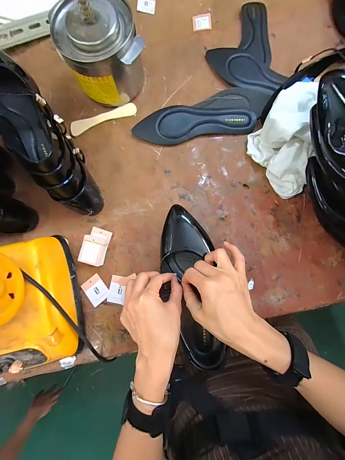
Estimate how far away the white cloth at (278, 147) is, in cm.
35.8
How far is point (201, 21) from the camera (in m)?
0.460
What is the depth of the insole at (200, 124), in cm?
41.7
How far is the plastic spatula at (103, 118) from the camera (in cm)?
43.4
